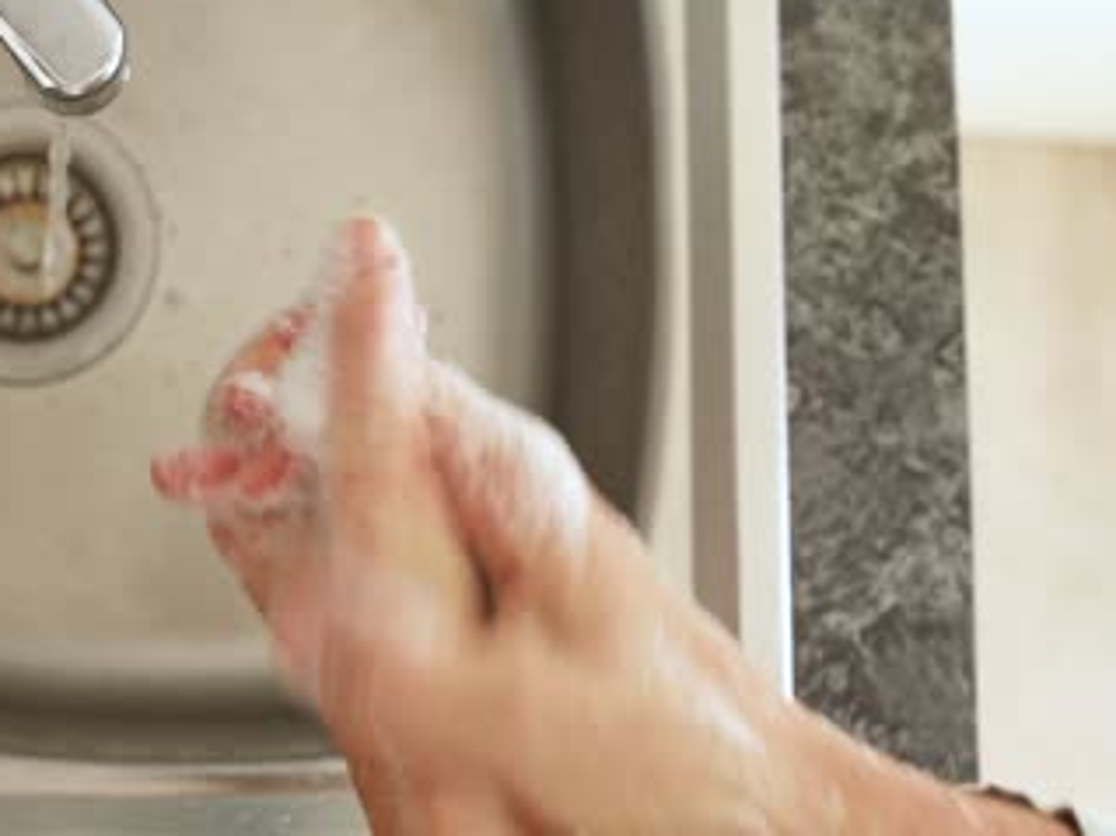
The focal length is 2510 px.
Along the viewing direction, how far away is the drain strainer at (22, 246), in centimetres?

104.3 centimetres

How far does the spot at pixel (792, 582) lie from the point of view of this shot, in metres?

0.922 metres

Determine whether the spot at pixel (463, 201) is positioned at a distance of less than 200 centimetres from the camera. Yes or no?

yes

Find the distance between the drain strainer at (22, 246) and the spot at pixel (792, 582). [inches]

13.6 inches

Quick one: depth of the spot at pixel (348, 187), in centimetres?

104.4 centimetres

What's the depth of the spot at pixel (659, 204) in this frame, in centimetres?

94.9 centimetres

